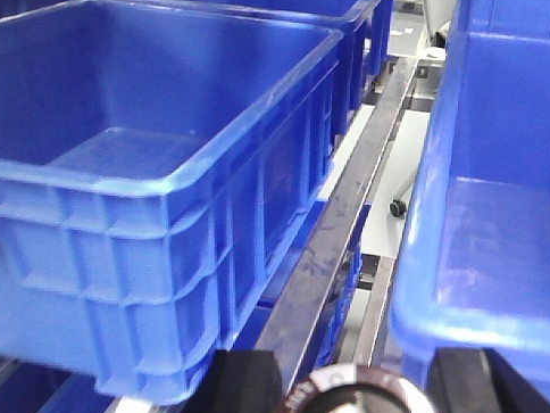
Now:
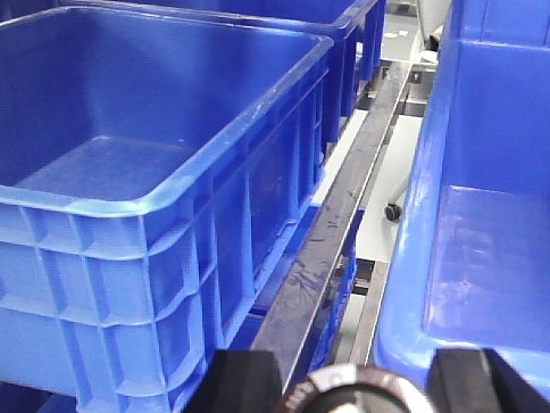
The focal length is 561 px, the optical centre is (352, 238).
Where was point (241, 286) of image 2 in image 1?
[254, 271]
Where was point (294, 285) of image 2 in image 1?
[305, 271]
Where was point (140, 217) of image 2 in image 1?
[163, 197]
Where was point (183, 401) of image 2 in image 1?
[199, 379]
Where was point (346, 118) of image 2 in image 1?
[353, 112]
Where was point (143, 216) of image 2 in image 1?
[166, 196]
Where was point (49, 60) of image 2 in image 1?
[64, 52]
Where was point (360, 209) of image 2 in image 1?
[367, 204]
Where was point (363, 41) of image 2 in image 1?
[370, 37]
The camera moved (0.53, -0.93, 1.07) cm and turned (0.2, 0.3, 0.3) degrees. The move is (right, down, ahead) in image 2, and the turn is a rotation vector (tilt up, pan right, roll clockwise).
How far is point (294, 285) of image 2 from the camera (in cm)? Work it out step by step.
Match in image 1: (305, 271)
Lens distortion: small
Corrected for the turn = (305, 271) rotated by (-0.2, -0.3, -0.3) degrees = (302, 273)
Parallax in y = 273 − 285 = -12 px
Pixels from centre = 273 − 238 = 35 px
Depth = (focal length × move down − pixels from centre × move ahead) ÷ parallax = (561 × (-0.93) − 35 × 1.07) ÷ (-12) = (-521.73 − 37.45) ÷ (-12) = -559.18 ÷ (-12) = 46.6 cm
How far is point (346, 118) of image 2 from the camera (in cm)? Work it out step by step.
Match in image 1: (353, 112)
Lens distortion: small
Corrected for the turn = (353, 112) rotated by (-0.2, -0.3, -0.3) degrees = (349, 114)
Parallax in y = 114 − 118 = -4 px, too small to triangulate
Depth by eye ≈ 81.1 cm
